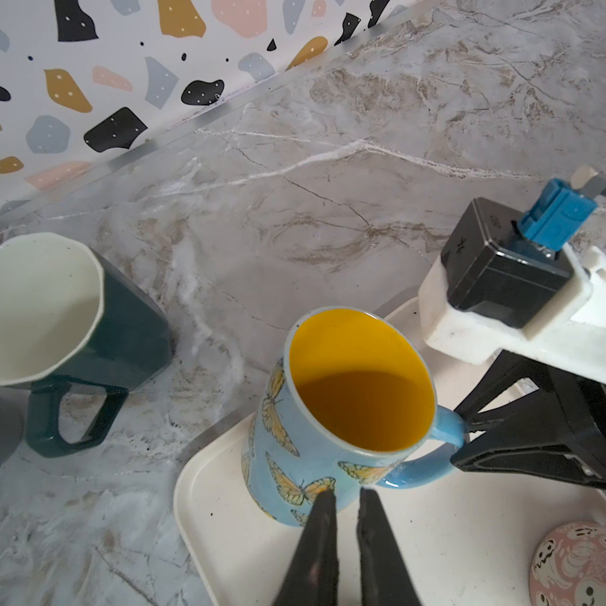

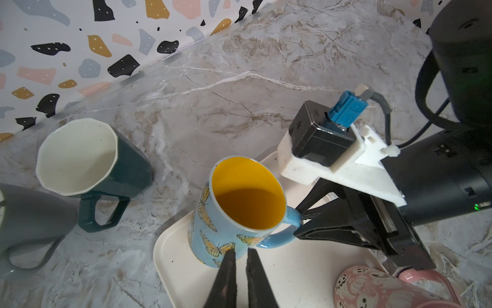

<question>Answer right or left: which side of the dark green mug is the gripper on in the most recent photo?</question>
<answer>right</answer>
